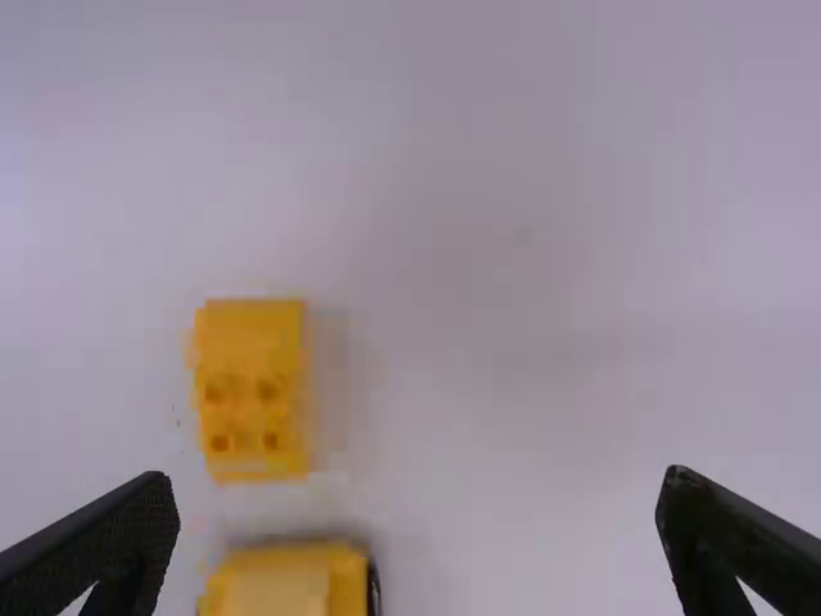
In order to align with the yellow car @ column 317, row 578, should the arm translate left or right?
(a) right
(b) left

(b) left

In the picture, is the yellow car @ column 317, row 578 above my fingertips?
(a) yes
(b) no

(b) no

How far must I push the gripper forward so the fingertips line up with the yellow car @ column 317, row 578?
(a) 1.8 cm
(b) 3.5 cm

(b) 3.5 cm

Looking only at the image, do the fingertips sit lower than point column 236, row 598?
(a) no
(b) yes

(a) no

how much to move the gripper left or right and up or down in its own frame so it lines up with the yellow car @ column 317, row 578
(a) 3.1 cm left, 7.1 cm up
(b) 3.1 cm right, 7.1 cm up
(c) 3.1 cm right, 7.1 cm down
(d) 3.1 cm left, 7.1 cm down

(d) 3.1 cm left, 7.1 cm down

